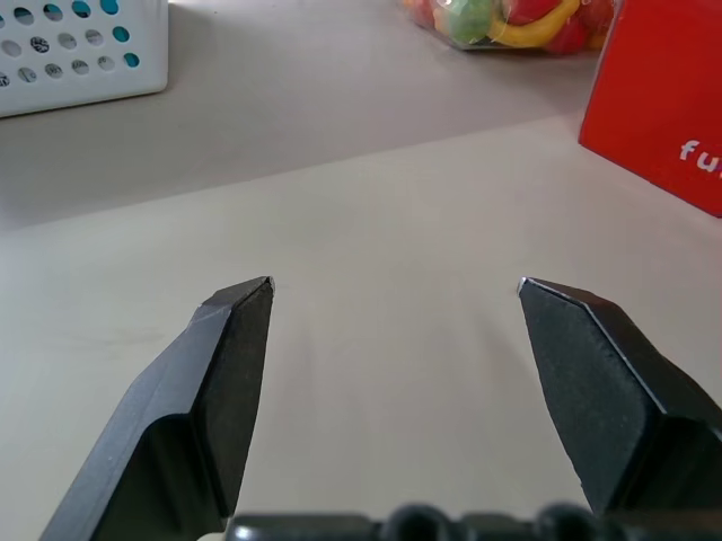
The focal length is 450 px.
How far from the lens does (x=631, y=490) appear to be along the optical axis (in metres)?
0.065

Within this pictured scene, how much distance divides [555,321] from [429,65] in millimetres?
246

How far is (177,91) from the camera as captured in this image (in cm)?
27.8

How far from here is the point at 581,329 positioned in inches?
3.04

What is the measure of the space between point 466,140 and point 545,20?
4.23 inches

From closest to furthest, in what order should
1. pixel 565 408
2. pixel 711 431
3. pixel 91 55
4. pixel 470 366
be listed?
1. pixel 711 431
2. pixel 565 408
3. pixel 470 366
4. pixel 91 55

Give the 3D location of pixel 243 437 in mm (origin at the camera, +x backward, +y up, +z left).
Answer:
(-79, -30, 21)

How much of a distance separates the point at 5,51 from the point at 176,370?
0.271m

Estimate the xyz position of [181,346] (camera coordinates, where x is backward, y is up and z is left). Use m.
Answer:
(-0.070, -0.012, 0.029)

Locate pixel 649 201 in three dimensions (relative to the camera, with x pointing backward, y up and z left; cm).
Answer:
(-19.2, 3.1, -12.6)

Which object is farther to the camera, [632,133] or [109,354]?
[632,133]

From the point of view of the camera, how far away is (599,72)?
0.659 ft

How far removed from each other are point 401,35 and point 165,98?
0.570 ft

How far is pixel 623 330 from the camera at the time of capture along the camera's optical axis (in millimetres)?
72

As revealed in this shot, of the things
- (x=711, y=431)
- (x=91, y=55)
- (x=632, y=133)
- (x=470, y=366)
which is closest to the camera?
(x=711, y=431)

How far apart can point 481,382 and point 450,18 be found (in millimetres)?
243

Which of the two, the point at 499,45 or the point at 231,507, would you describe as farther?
the point at 499,45

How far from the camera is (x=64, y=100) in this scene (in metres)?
0.256

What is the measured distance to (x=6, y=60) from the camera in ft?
0.775

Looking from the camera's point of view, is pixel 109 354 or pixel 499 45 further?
pixel 499 45

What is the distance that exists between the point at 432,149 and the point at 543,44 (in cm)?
12.6

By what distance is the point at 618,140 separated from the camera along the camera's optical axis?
20.7 cm

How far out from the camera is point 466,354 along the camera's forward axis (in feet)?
0.445
